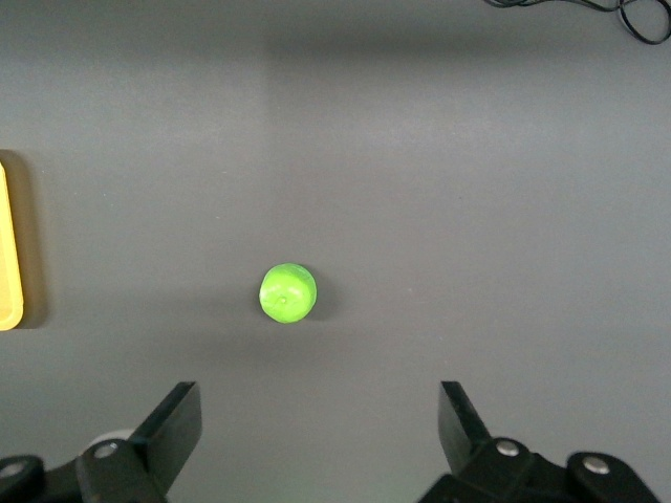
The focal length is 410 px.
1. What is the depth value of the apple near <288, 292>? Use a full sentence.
The picture puts the apple near <288, 292> at a depth of 524 millimetres.
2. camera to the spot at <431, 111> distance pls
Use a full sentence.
The scene depth at the spot at <431, 111> is 537 millimetres.
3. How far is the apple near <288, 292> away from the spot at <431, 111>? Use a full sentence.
The distance from the apple near <288, 292> to the spot at <431, 111> is 304 millimetres.
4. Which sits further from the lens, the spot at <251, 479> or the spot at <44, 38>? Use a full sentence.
For the spot at <44, 38> versus the spot at <251, 479>, the deeper object is the spot at <251, 479>.
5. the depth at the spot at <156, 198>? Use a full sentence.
Looking through the camera, the spot at <156, 198> is about 572 millimetres away.
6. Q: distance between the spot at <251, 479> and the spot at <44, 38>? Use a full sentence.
As the crow flies, the spot at <251, 479> to the spot at <44, 38> is 706 millimetres.
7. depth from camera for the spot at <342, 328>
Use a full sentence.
The spot at <342, 328> sits 593 millimetres from the camera.
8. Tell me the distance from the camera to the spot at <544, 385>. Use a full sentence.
The depth of the spot at <544, 385> is 596 millimetres.
